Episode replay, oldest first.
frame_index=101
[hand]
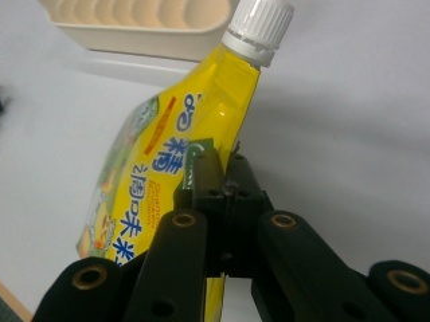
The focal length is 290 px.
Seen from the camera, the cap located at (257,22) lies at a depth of 3.7 inches.
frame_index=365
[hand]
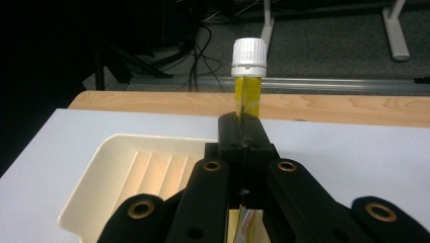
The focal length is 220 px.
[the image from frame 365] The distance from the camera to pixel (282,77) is 53.4 inches.
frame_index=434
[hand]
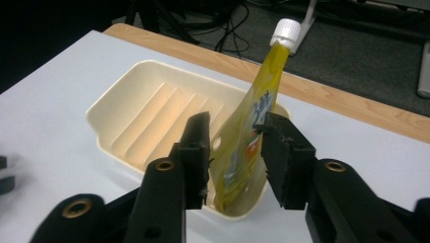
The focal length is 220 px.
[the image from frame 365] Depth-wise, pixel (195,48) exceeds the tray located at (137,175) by 57.0 inches.
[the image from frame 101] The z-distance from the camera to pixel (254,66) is 4.0 inches.
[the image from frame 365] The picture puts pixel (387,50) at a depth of 51.6 inches.
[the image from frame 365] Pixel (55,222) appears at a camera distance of 13.7 inches.
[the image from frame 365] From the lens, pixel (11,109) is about 38.4 inches away.
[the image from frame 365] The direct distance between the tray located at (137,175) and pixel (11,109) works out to 41.3 inches.
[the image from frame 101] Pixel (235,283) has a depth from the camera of 7.7 inches.
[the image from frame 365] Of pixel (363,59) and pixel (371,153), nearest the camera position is pixel (371,153).
